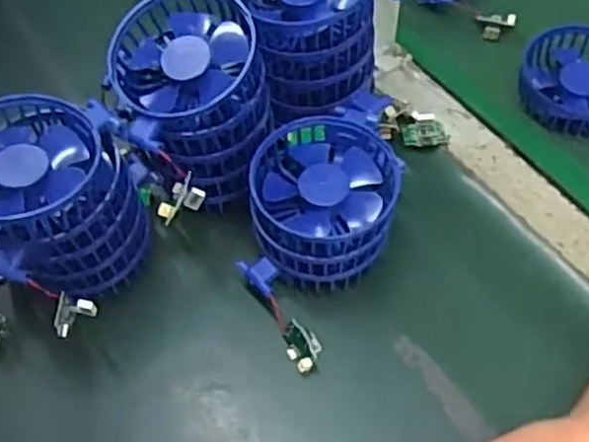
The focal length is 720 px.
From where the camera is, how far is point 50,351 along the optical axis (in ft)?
1.54

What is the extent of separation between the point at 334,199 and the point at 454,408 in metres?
0.14

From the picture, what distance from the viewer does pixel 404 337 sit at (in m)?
0.46

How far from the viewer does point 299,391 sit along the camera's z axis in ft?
1.45

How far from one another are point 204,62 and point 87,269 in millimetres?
141

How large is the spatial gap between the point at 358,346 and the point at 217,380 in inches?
3.63

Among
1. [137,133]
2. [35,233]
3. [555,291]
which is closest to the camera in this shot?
[35,233]

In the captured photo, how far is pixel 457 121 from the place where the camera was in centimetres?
53.9

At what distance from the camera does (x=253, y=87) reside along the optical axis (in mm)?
429

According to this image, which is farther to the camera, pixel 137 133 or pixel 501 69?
pixel 501 69

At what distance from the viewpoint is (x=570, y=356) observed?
0.43 meters

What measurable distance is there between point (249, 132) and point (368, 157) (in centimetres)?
7.6

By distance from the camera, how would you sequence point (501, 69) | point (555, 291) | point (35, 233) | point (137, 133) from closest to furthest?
point (35, 233) < point (137, 133) < point (555, 291) < point (501, 69)

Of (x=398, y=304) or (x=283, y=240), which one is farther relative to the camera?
(x=398, y=304)

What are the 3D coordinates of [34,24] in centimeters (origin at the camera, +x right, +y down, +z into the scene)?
(-22.4, -17.0, 61.1)

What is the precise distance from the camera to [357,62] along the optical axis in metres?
0.47

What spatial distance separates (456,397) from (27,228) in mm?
266

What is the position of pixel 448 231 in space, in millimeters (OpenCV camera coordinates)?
(105, 7, 494)

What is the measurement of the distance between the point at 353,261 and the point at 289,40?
14.2 cm

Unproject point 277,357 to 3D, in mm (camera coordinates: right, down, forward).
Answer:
(-11, 87, 455)

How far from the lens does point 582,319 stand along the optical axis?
0.44m

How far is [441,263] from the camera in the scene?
484 millimetres

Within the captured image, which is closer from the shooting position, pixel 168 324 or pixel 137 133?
pixel 137 133
